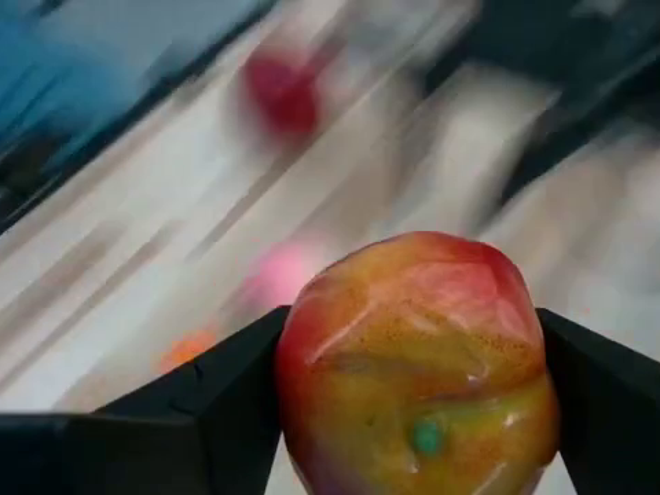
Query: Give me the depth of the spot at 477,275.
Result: Approx. 0.080 meters.
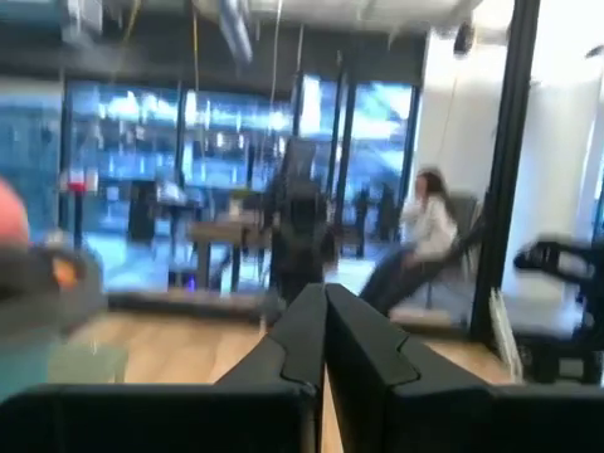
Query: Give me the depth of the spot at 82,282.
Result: Approx. 0.200 meters.
